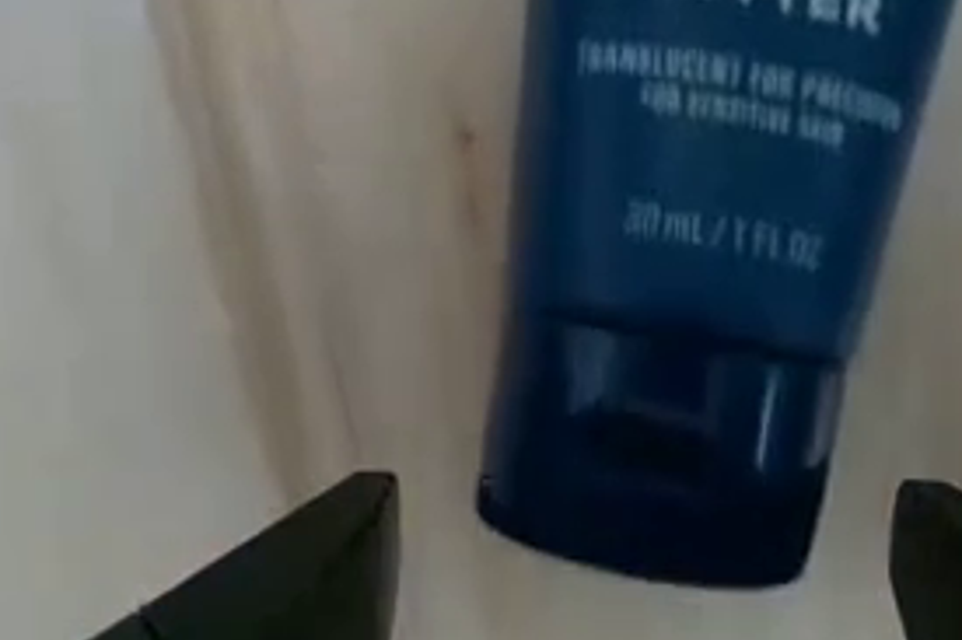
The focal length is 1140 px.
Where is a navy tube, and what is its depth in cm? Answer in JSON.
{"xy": [767, 117], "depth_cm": 8.7}
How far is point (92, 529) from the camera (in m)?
0.12
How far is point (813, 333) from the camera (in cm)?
9.0
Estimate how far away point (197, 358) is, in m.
0.12
